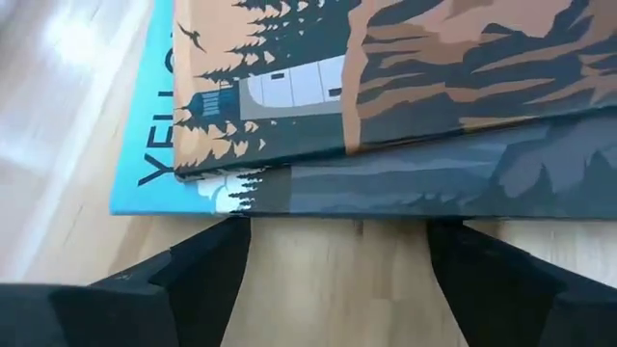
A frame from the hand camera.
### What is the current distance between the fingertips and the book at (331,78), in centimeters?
5.1

